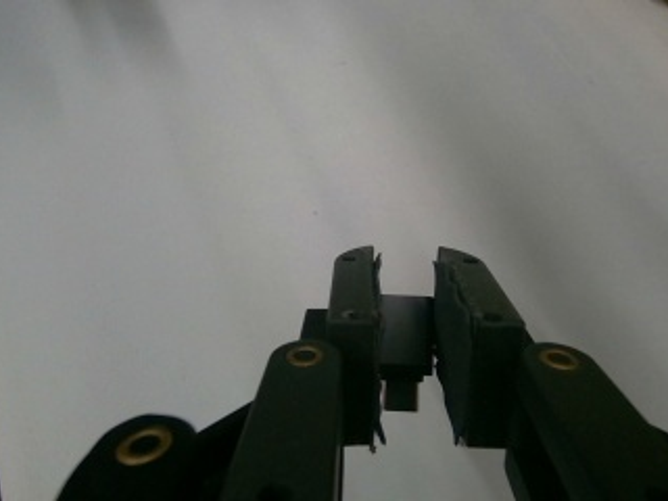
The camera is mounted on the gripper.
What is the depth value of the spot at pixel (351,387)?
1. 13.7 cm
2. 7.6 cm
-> 2.
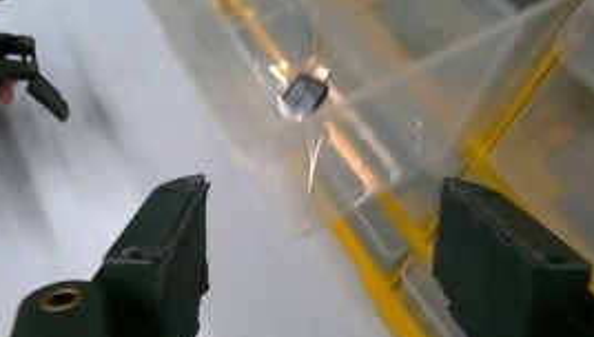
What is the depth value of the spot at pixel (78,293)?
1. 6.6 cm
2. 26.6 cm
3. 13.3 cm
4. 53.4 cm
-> 1.
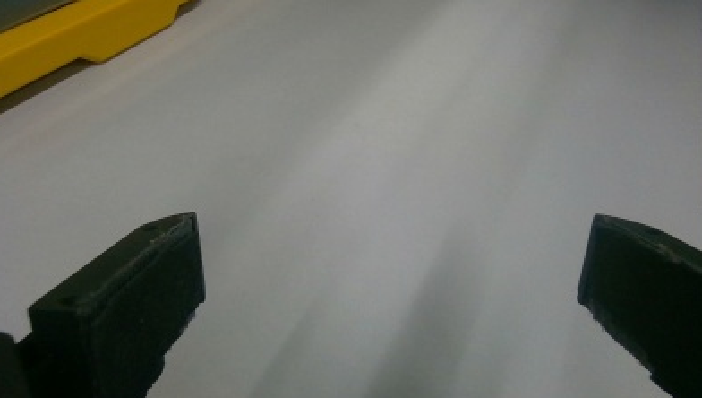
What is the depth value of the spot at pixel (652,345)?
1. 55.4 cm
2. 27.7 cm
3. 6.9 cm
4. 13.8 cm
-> 3.
